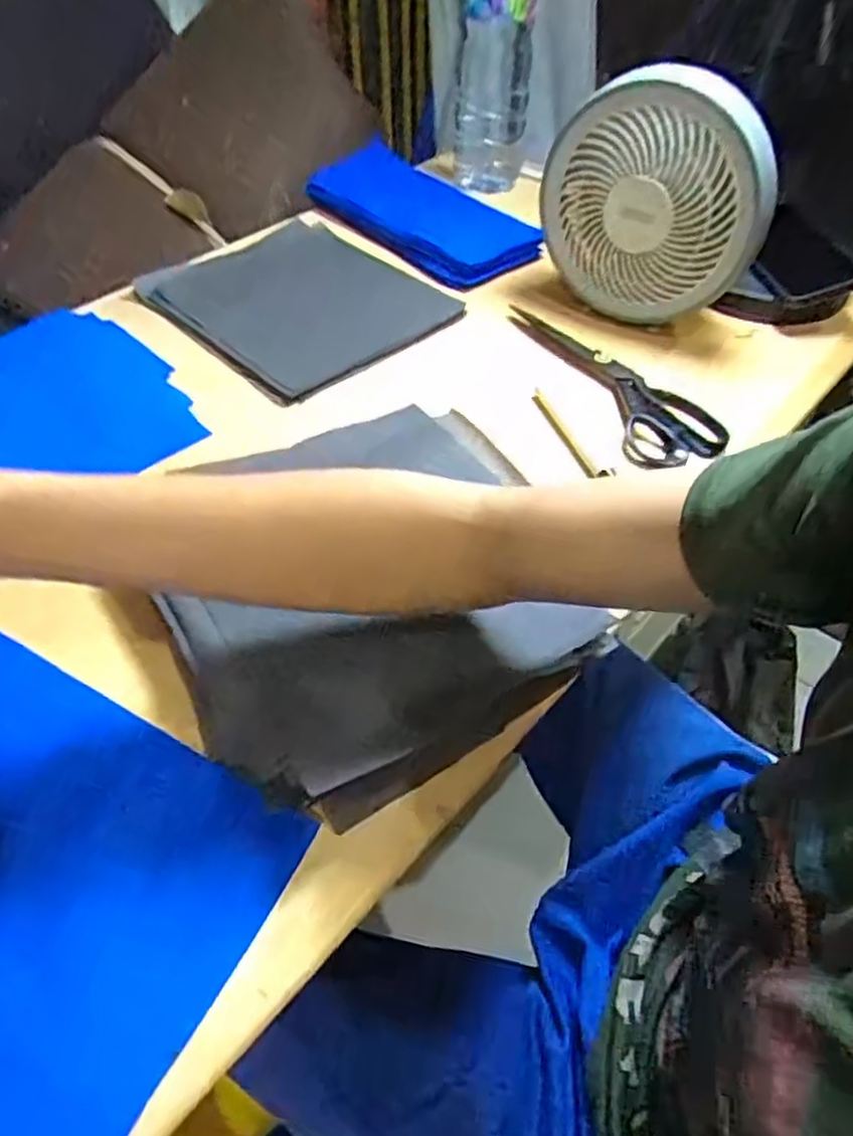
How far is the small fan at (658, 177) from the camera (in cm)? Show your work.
Edges: (660, 62), (658, 323)
Physical size ≈ 22.2 cm
Size in the image = √((660 - 658)² + (323 - 62)²) = 261 px
Focal length ≈ 720 px
Distance from the camera = focal length · physical size / size in the image = 720 · 22.2 / 261 = 61.2 cm
